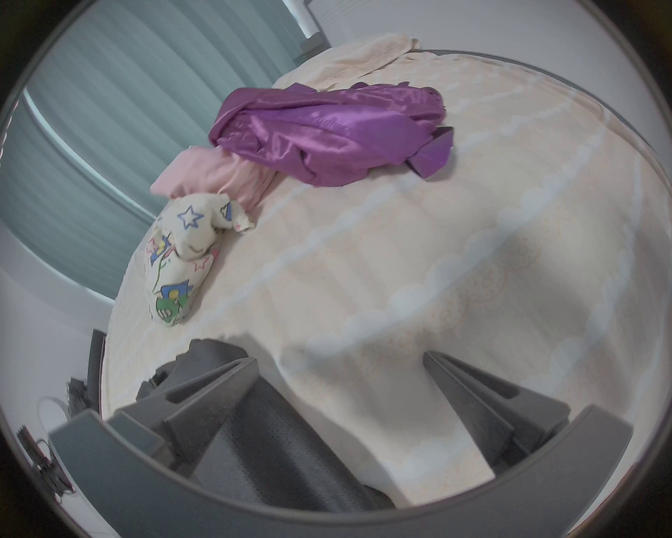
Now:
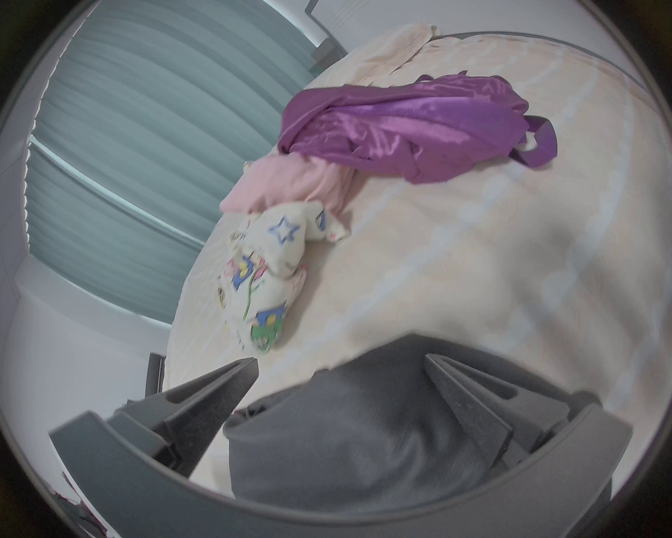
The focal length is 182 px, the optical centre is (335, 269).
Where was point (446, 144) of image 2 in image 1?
[330, 151]
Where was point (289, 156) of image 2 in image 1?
[214, 149]
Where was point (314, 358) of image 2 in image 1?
[203, 332]
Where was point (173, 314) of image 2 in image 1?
[117, 289]
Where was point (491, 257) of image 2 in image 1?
[346, 261]
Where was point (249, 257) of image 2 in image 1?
[167, 238]
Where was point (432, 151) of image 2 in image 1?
[320, 157]
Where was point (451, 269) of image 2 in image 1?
[310, 267]
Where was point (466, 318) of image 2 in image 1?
[308, 314]
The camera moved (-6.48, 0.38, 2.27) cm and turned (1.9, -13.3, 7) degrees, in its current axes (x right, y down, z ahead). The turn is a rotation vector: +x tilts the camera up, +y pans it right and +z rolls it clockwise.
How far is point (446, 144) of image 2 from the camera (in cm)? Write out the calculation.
Match in image 1: (330, 151)
Lens distortion: too large to triangulate
Depth by eye ≈ 10.0 cm
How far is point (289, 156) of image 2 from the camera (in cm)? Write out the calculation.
Match in image 1: (214, 149)
Lens distortion: too large to triangulate
Depth by eye ≈ 16.9 cm
